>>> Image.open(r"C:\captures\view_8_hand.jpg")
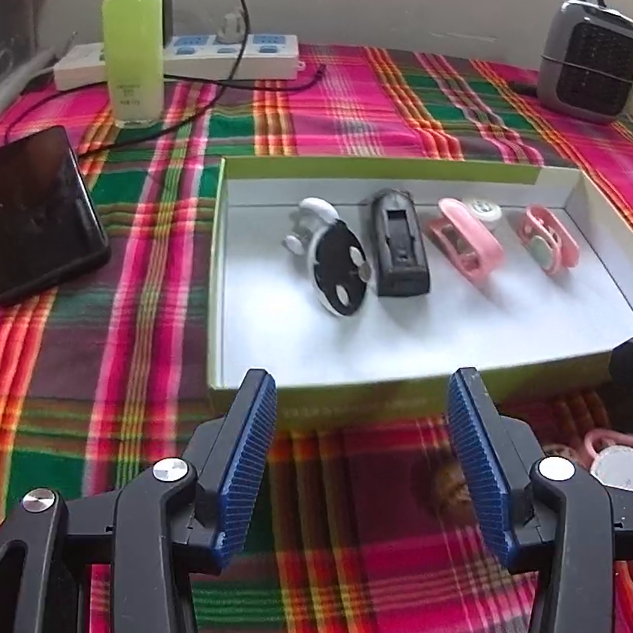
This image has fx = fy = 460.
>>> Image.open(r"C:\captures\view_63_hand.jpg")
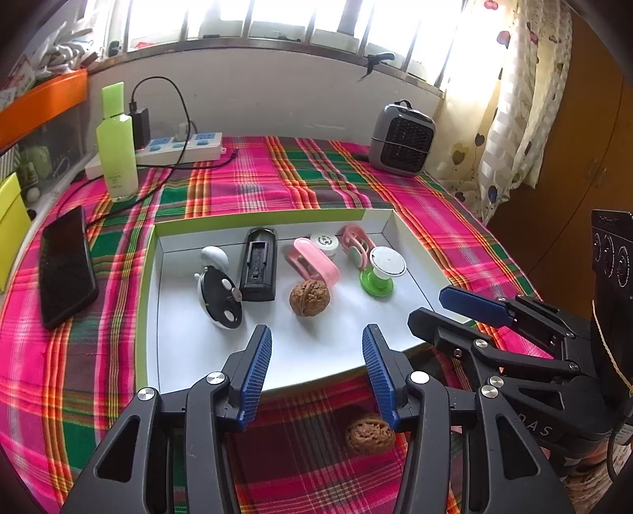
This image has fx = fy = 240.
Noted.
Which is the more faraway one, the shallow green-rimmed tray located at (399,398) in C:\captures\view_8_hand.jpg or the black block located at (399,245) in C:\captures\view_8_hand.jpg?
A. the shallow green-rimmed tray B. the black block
B. the black block
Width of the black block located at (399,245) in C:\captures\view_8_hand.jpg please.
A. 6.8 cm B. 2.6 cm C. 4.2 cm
B. 2.6 cm
